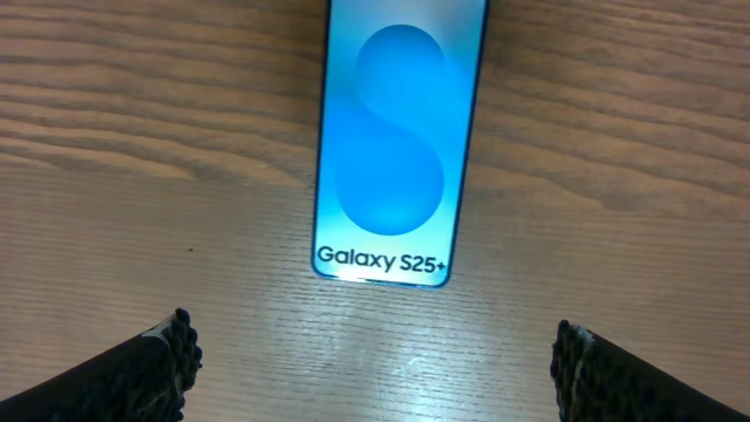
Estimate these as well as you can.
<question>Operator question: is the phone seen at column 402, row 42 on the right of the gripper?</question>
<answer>Yes</answer>
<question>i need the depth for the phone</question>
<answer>Estimated at 7.0 inches.</answer>
